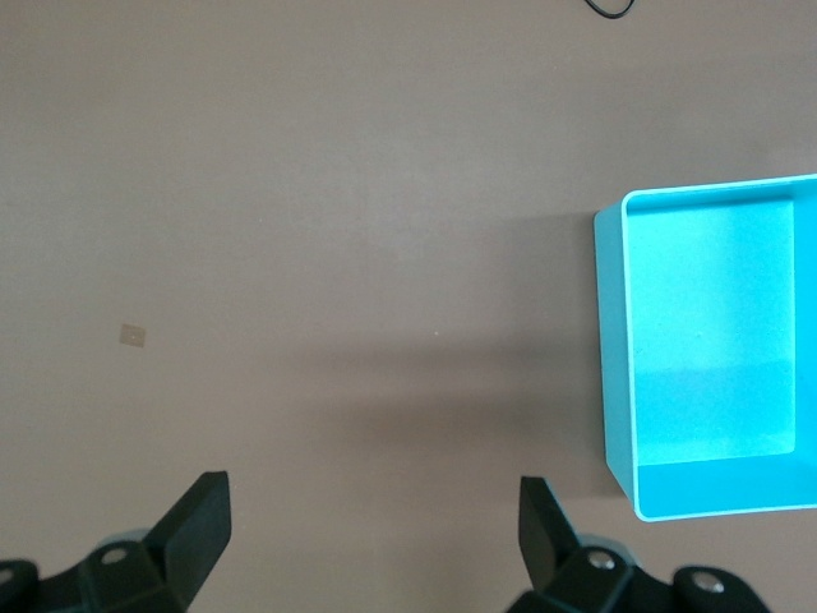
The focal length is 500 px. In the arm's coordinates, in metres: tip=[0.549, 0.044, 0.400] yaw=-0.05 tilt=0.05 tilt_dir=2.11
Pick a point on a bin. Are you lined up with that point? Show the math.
Bin: at (614, 344)
Where the gripper would land: (409, 334)
Error right in the image ≈ 0.215 m
Error up in the image ≈ -0.006 m
Image right, in the arm's axes = (cos(yaw), sin(yaw)) = (cos(-0.05), sin(-0.05)) = (0.999, -0.050)
Image up, in the arm's axes = (-sin(yaw), cos(yaw)) = (0.050, 0.999)
Move = error right * image right + error up * image up = 0.215 * (0.999, -0.050) + (-0.006) * (0.050, 0.999) = (0.214, -0.017) m
Target = tip + move = (0.549, 0.044) + (0.214, -0.017) = (0.763, 0.027) m
Length of the move = sqrt(0.214^2 + (-0.017)^2) = 0.215 m
Lined up (within 0.02 m)? 0.215 >= 0.02, so no
